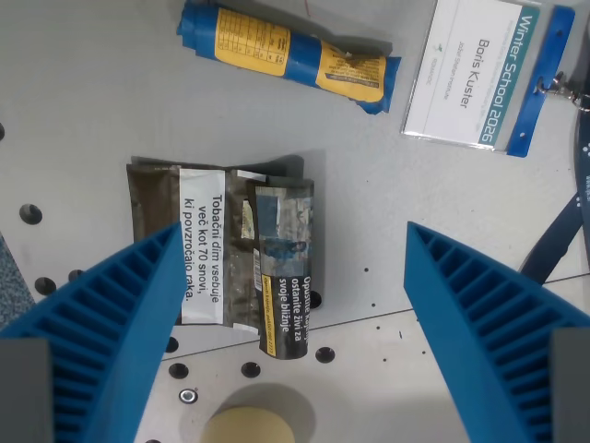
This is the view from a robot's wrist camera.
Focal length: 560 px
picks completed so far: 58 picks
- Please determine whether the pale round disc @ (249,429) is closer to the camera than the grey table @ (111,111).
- no
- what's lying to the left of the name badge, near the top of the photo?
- a rolled blue packet with yellow labels is to the left of the badge.
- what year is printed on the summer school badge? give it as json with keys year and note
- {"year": 2026, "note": "the badge says winter school, not summer school"}
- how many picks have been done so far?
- 58 picks have been completed so far.
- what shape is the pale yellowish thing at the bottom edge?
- round, like a disc
